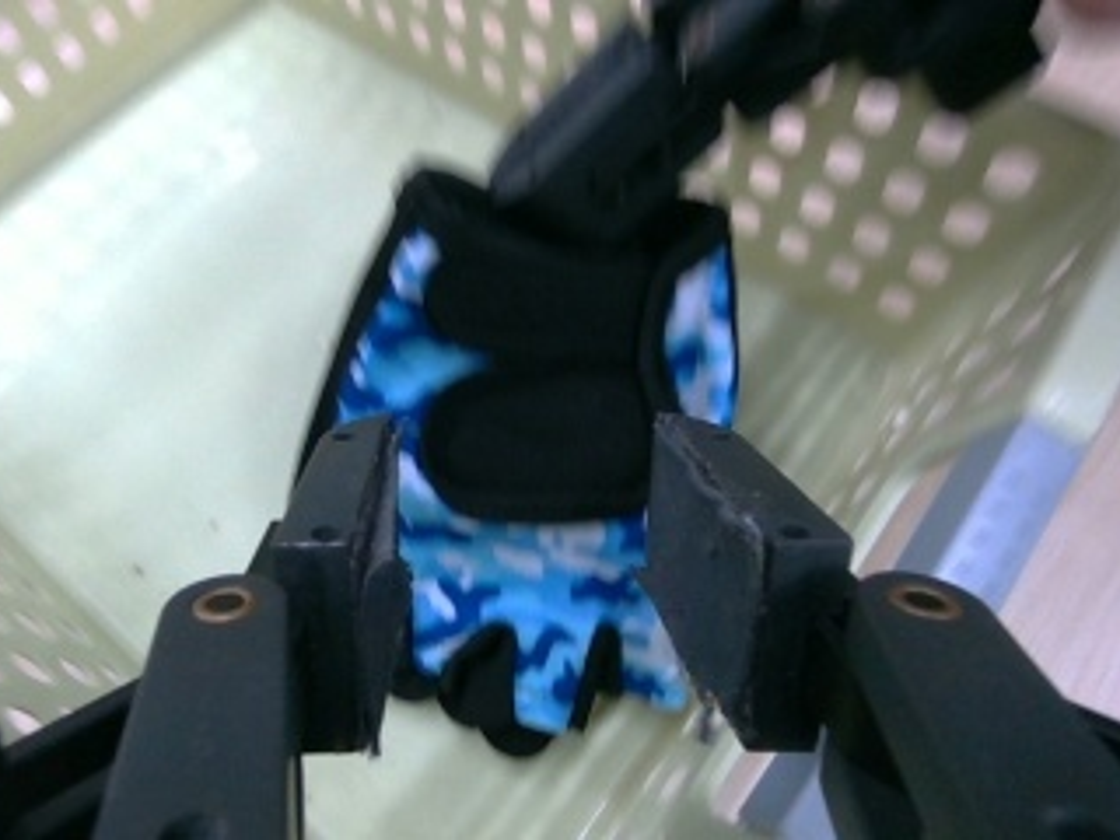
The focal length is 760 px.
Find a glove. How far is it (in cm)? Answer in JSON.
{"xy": [523, 341], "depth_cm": 14.6}
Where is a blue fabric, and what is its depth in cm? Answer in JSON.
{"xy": [530, 575], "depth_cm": 16.2}
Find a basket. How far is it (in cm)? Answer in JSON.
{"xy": [50, 229], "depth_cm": 24.4}
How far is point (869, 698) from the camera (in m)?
0.062
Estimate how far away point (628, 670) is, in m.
0.163
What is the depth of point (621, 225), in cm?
13.9
